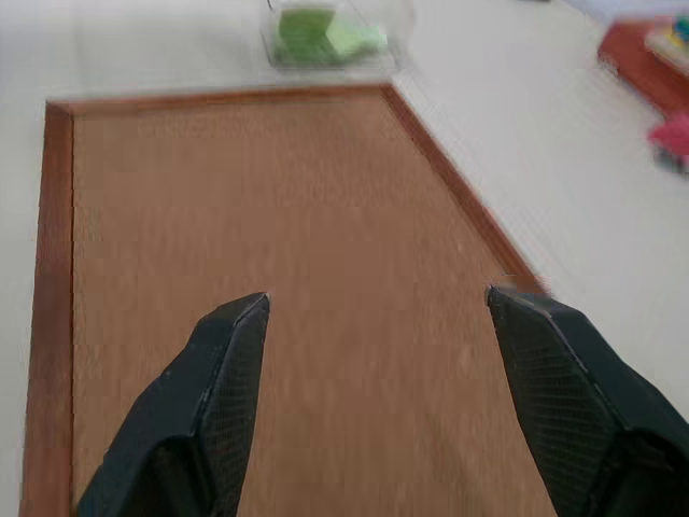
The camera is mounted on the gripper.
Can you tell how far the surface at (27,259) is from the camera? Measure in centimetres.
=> 23 cm
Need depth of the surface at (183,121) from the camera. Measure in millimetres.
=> 320 mm
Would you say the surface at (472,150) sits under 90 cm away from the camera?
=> Yes
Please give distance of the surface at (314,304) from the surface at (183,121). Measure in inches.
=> 7 in
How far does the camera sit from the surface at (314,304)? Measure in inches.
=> 10 in
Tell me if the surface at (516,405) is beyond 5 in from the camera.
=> No
